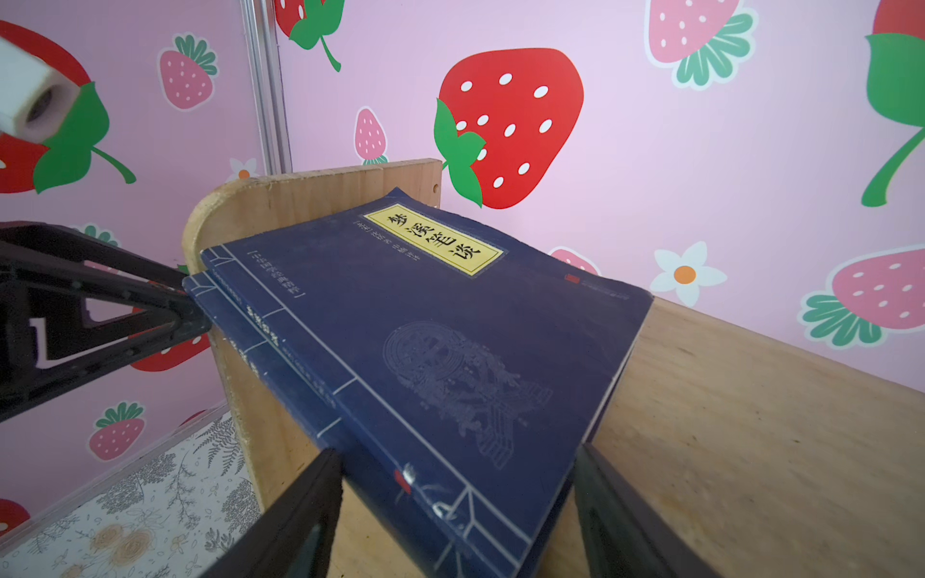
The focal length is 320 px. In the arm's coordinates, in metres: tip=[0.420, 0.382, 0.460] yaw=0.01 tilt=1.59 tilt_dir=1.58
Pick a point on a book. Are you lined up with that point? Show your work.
Book: at (460, 344)
Where the gripper would land, going straight down: (454, 467)
Gap right in the picture ≈ 0.001 m
Gap up in the picture ≈ 0.041 m
Picture right, in the arm's axes = (cos(yaw), sin(yaw)) = (cos(0.01), sin(0.01)) = (1.000, 0.010)
Picture up, in the arm's axes = (-sin(yaw), cos(yaw)) = (-0.010, 1.000)
Move = gap right × picture right + gap up × picture up = 0.001 × (1.000, 0.010) + 0.041 × (-0.010, 1.000) = (0.001, 0.041) m
Target = tip + move = (0.420, 0.382) + (0.001, 0.041) = (0.421, 0.423) m
Length of the move = √(0.001² + 0.041²) = 0.041 m
Lined up (within 0.02 m)? 0.041 ≥ 0.02, so no
